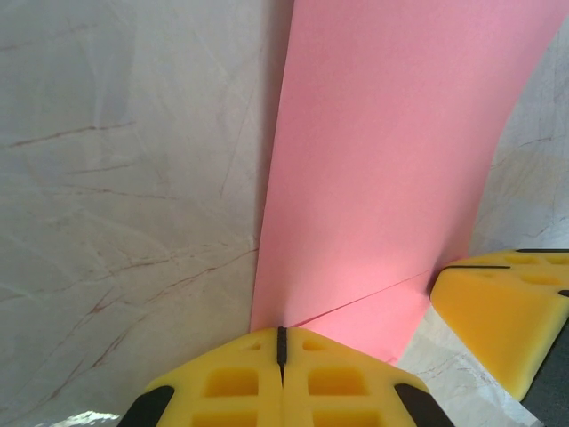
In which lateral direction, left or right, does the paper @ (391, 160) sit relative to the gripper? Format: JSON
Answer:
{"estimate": "right"}
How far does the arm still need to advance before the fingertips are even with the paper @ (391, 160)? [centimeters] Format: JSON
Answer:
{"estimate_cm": 2.3}
